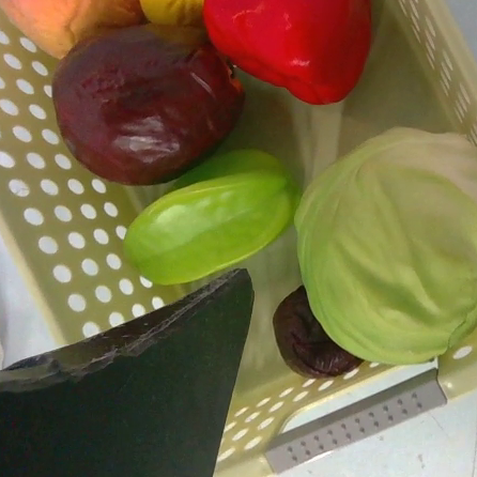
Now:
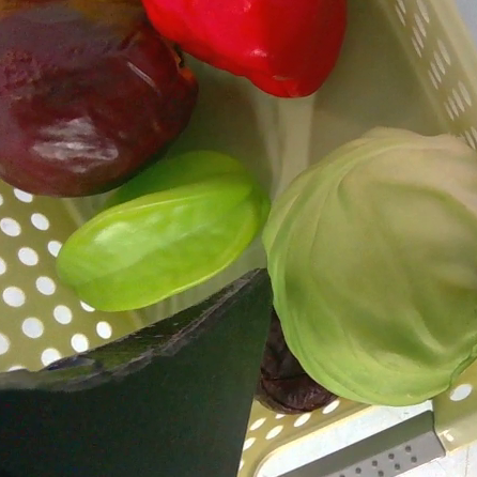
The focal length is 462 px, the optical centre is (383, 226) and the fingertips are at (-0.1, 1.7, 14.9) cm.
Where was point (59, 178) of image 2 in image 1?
[132, 166]
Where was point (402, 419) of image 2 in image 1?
[410, 376]
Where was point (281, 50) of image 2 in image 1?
[315, 61]
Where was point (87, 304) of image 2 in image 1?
[145, 278]
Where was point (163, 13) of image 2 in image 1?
[221, 32]
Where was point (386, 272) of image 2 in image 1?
[393, 243]
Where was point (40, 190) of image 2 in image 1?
[116, 178]
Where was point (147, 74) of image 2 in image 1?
[205, 82]
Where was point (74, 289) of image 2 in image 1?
[136, 265]
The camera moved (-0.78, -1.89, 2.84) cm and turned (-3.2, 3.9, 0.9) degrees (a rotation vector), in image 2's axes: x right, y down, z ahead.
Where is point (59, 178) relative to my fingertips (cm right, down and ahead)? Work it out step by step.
In image 1: (132, 166)
Lens distortion: small
With the camera's turn undone = (132, 166) rotated by (3.2, -3.9, -0.9) degrees = (86, 141)
Disparity in y = 141 - 178 = -37 px
Pixels from centre = 141 - 226 = -85 px
Depth = (focal length * move down - pixels from centre * move ahead) / disparity = (462 * (-1.89) - (-85) * 2.84) / (-37) = (-873.18 - (-241.4)) / (-37) = -631.78 / (-37) = 17.1 cm
Right of the camera ≈ -12.2 cm
Down from the camera ≈ -1.8 cm
Offset = (right, down, depth) - fingertips = (-12.2, -1.8, 17.1) - (-0.1, 1.7, 14.9) = (-12.1, -3.5, 2.2) cm
Would closing now pinch that exact spot? no
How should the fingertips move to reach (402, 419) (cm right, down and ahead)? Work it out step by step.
In image 1: (410, 376)
Lens distortion: small
With the camera's turn undone = (410, 376) rotated by (3.2, -3.9, -0.9) degrees = (380, 348)
Disparity in y = 348 - 419 = -71 px
Pixels from centre = 348 - 226 = 122 px
Depth = (focal length * move down - pixels from centre * move ahead) / disparity = (462 * (-1.89) - 122 * 2.84) / (-71) = (-873.18 - 346.48) / (-71) = -1219.66 / (-71) = 17.2 cm
Right of the camera = (x - centre x) * depth / focal length = (402 - 383) * 17.2 / 462 = 0.7 cm
Down from the camera = (y - centre y) * depth / focal length = (419 - 226) * 17.2 / 462 = 7.2 cm
Offset = (right, down, depth) - fingertips = (0.7, 7.2, 17.2) - (-0.1, 1.7, 14.9) = (0.8, 5.5, 2.3) cm
Would closing now pinch that exact spot? no
